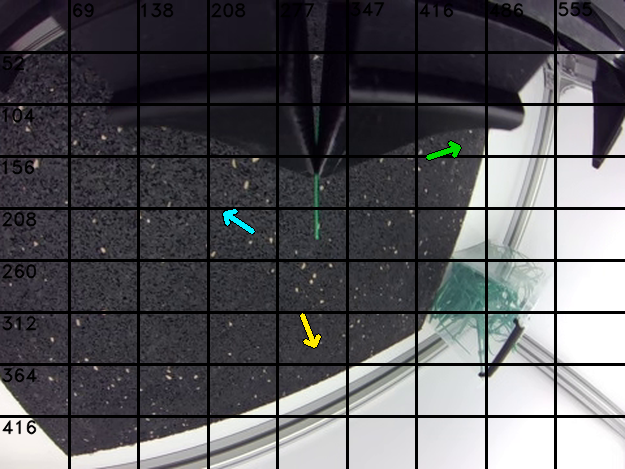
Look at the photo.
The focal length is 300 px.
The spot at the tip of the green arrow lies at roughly 329 millimeters from the camera.
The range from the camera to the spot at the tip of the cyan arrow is 199 millimeters.
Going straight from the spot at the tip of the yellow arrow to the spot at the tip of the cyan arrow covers 206 millimeters.
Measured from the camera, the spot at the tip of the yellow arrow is 331 millimeters away.
